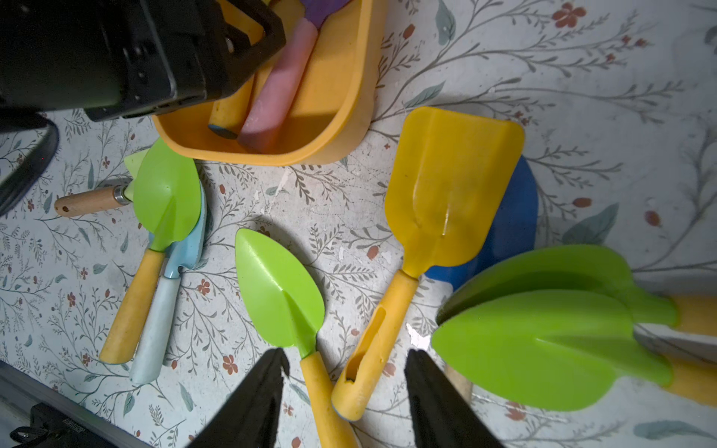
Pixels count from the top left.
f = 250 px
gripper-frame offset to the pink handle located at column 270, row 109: 6.0 centimeters left / 7.2 centimeters up / 14.2 centimeters forward
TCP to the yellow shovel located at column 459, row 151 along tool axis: 9.2 centimeters
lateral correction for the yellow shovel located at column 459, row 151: Right
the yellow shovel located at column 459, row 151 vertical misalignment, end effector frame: 5.4 centimeters up
